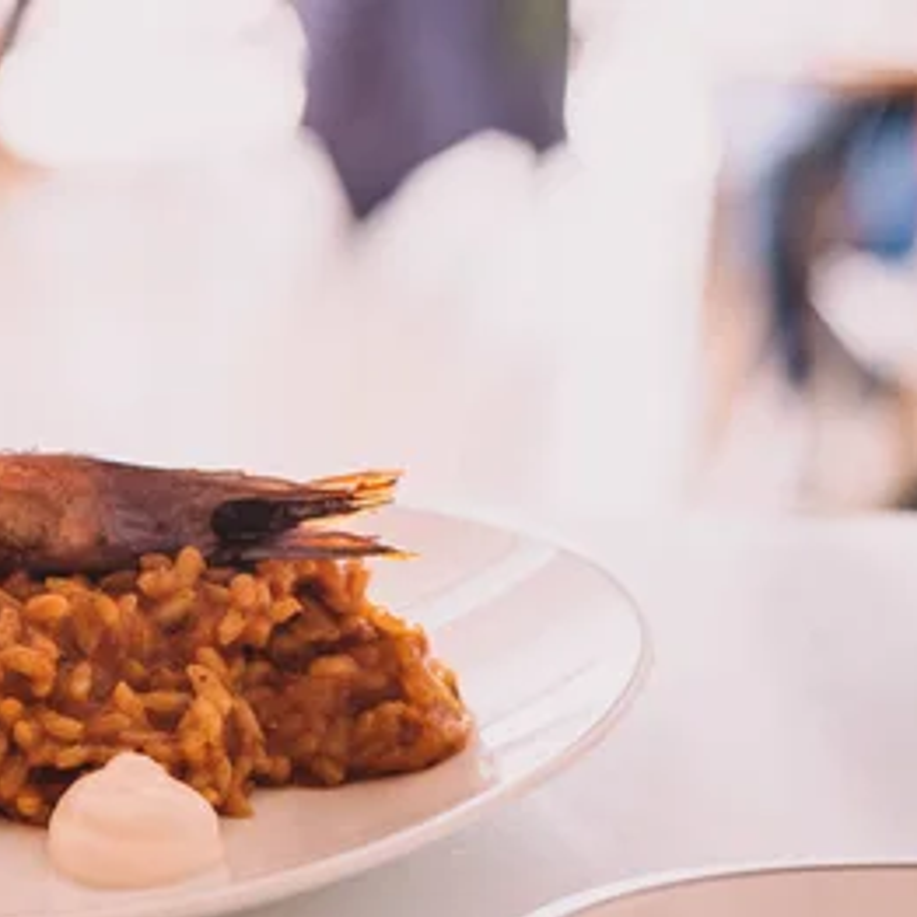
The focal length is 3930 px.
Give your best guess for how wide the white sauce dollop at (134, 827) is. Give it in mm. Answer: About 25 millimetres.
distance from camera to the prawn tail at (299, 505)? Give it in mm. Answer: About 661 millimetres.
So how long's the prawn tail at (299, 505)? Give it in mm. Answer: About 33 millimetres.
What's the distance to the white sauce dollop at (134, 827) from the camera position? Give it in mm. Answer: About 599 millimetres.
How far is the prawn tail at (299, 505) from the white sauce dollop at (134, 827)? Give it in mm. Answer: About 87 millimetres.
